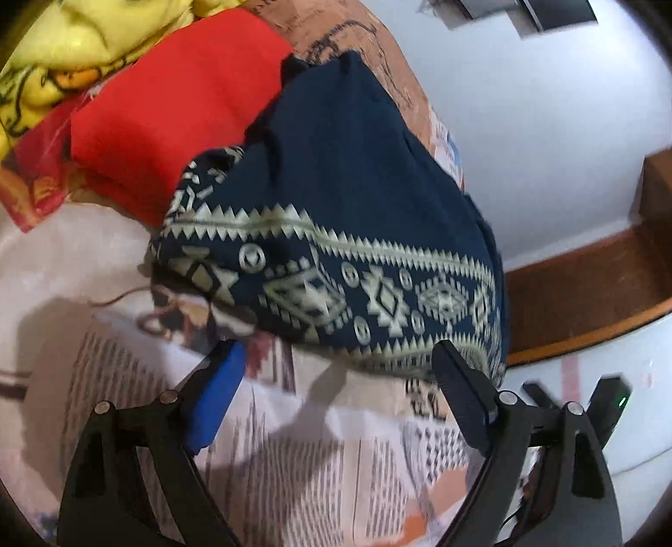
What distance separates the spot at x=140, y=288 from the camera?
A: 4.7 cm B: 9.8 cm
B
Is the spot at x=446, y=458 farther from the camera than the spot at x=519, y=163?
A: No B: Yes
A
At what distance from the camera does the spot at x=211, y=245 appear?
A: 10.0 cm B: 5.1 cm C: 1.3 cm D: 2.6 cm
A
Is the spot at x=277, y=389 less than 21 cm out from the lens?
A: Yes B: No
A
Can you tell if the spot at x=404, y=381 is closer to the camera than the spot at x=253, y=193?
A: Yes B: No
B
